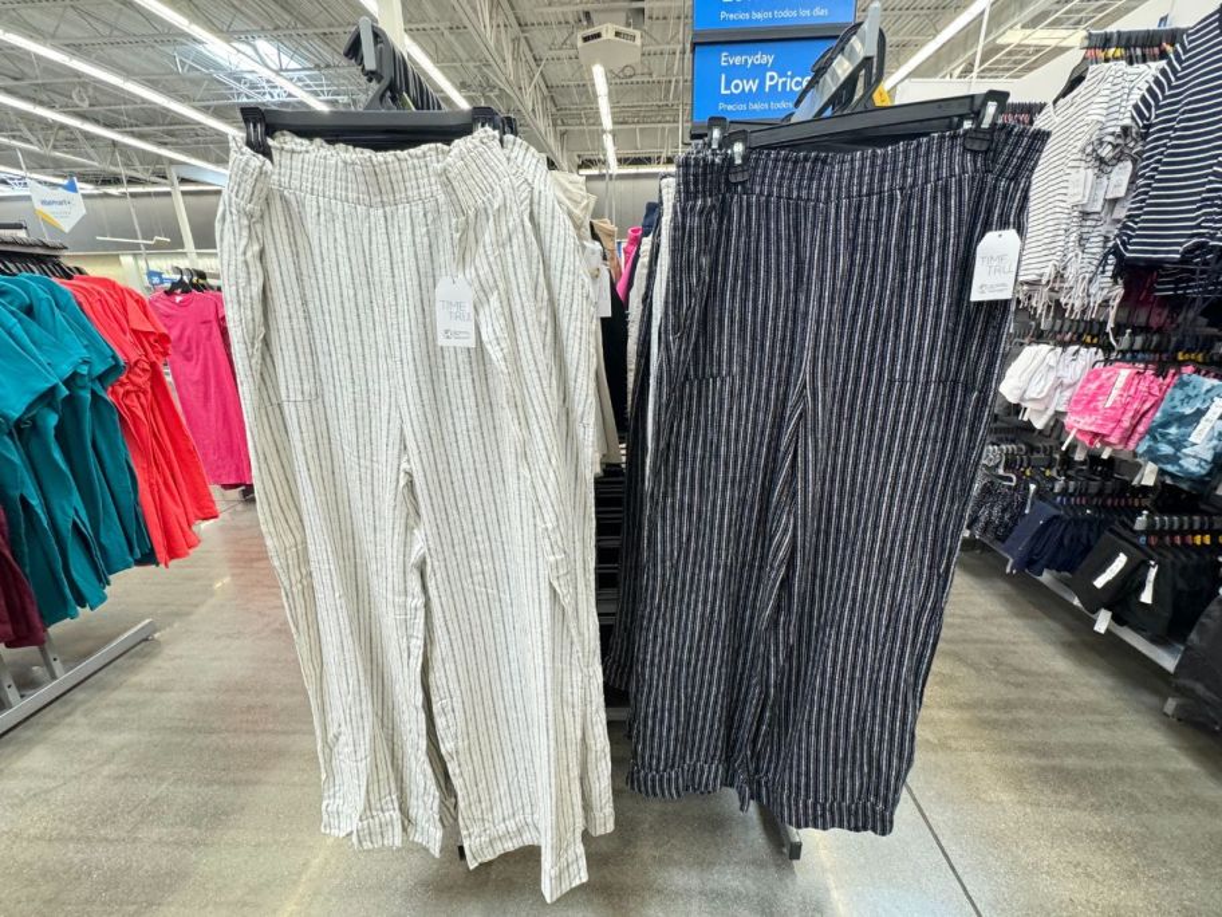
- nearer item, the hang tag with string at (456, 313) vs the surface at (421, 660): The hang tag with string at (456, 313)
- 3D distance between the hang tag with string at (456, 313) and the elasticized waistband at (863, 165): 52.1 centimeters
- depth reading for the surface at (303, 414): 79.5 centimeters
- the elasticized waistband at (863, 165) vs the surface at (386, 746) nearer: The elasticized waistband at (863, 165)
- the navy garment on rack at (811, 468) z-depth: 83.1 centimeters
